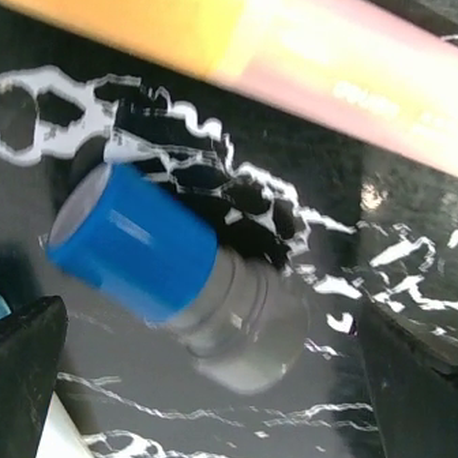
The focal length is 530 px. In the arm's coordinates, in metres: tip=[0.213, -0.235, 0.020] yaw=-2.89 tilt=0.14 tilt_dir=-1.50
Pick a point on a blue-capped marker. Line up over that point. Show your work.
Blue-capped marker: at (139, 244)
Spot straight below the gripper: (211, 306)
Gap right in the image ≈ -0.016 m
Gap up in the image ≈ 0.032 m
Image right, in the arm's axes = (cos(yaw), sin(yaw)) = (cos(-2.89), sin(-2.89)) = (-0.969, -0.249)
Image up, in the arm's axes = (-sin(yaw), cos(yaw)) = (0.249, -0.969)
Move = gap right × image right + gap up × image up = -0.016 × (-0.969, -0.249) + 0.032 × (0.249, -0.969) = (0.023, -0.027) m
Target = tip + move = (0.213, -0.235) + (0.023, -0.027) = (0.236, -0.262) m
Length of the move = √(0.023² + (-0.027)²) = 0.035 m
Lined up already (within 0.02 m)? 0.035 ≥ 0.02, so no
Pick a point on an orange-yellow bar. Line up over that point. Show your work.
Orange-yellow bar: at (259, 29)
Spot straight below the gripper: (211, 306)
Gap right in the image ≈ 0.009 m
Gap up in the image ≈ 0.081 m
Image right, in the arm's axes = (cos(yaw), sin(yaw)) = (cos(-2.89), sin(-2.89)) = (-0.969, -0.249)
Image up, in the arm's axes = (-sin(yaw), cos(yaw)) = (0.249, -0.969)
Move = gap right × image right + gap up × image up = 0.009 × (-0.969, -0.249) + 0.081 × (0.249, -0.969) = (0.011, -0.081) m
Target = tip + move = (0.213, -0.235) + (0.011, -0.081) = (0.224, -0.316) m
Length of the move = √(0.011² + (-0.081)²) = 0.082 m
Lined up already (within 0.02 m)? 0.082 ≥ 0.02, so no
